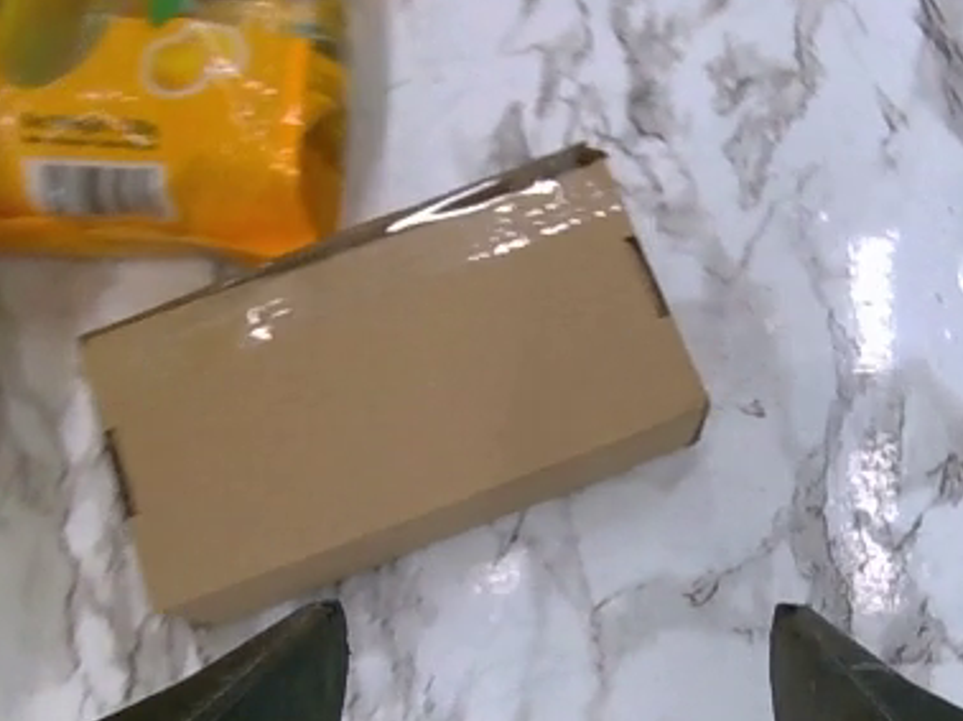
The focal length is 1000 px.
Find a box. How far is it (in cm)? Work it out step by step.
Location: (470, 357)
Endpoints: (126, 487), (657, 285)
Size in pixels = √((657 - 126)² + (487 - 285)²) = 568 px
Real size ≈ 17.6 cm
Depth = focal length × real size / size in pixels = 1000 × 17.6 / 568 = 31.0 cm
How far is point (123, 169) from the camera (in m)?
0.325
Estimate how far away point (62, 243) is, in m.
0.349
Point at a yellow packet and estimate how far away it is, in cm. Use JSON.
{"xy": [128, 90], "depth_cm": 32.0}
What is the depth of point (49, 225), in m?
0.332
